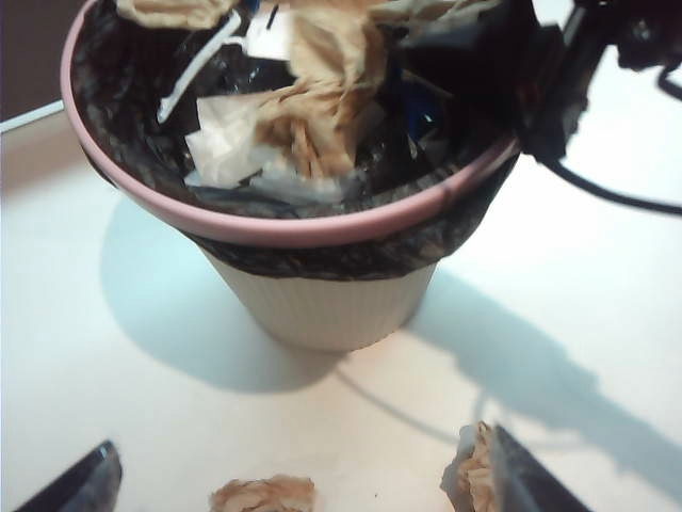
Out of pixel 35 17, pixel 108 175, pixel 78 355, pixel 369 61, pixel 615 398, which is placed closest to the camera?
pixel 108 175

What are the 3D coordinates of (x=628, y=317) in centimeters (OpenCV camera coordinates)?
(25.6, 5.5, 44.8)

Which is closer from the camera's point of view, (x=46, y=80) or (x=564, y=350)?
(x=564, y=350)

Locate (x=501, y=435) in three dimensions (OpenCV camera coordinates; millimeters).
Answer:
(125, 147, 402)

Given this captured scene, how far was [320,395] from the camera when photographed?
422mm

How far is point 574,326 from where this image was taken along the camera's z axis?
0.445 m

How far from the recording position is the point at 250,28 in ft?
0.872

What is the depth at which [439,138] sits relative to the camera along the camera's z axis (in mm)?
252

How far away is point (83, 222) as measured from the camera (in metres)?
0.519

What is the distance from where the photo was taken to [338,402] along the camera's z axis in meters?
0.419

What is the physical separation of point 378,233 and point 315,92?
8.6cm

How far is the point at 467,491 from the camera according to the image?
13.90 inches

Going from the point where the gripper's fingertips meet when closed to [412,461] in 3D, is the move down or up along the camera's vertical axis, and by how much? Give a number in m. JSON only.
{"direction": "down", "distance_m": 0.128}

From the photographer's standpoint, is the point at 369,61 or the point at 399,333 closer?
the point at 369,61

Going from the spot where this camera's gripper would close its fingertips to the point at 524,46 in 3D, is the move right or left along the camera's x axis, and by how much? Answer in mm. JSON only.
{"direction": "right", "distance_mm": 70}

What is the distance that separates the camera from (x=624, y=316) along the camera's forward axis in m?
0.448

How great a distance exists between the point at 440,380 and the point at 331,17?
0.302 meters

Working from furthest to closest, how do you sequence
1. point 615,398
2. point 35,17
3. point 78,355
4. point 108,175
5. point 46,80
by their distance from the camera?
point 46,80
point 35,17
point 78,355
point 615,398
point 108,175

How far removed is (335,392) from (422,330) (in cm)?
9.8

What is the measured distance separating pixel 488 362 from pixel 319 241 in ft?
0.932

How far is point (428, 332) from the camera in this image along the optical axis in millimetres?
447

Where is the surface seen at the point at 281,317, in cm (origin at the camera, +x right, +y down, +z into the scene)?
(-5.1, 4.5, 36.2)

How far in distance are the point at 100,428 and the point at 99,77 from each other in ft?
0.989

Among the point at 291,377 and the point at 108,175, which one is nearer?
the point at 108,175

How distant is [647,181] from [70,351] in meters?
0.605

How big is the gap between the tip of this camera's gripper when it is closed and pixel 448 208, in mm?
143

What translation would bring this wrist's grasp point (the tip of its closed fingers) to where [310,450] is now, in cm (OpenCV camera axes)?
(-2.3, 12.2, 30.6)
